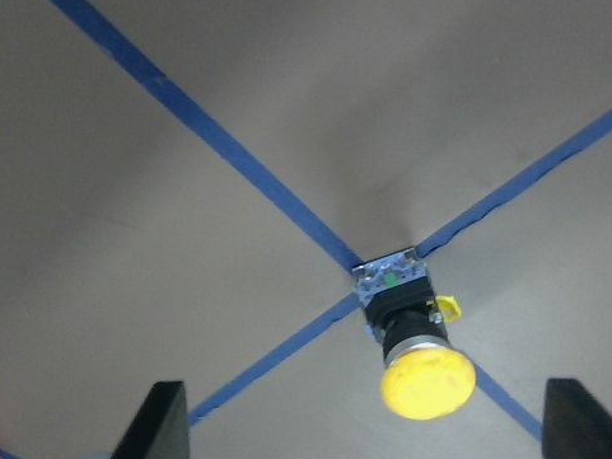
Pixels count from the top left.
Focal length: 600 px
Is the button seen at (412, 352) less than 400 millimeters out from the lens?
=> yes
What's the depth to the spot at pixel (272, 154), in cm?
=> About 25.9 centimeters.
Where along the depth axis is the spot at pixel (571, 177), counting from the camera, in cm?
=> It's roughly 27.3 centimeters from the lens.
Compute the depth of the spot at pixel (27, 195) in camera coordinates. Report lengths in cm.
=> I'd estimate 26.3 centimeters.
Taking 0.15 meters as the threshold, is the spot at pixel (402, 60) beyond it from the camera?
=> yes
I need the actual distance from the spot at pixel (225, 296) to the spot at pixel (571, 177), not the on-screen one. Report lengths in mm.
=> It comes to 175 millimeters.
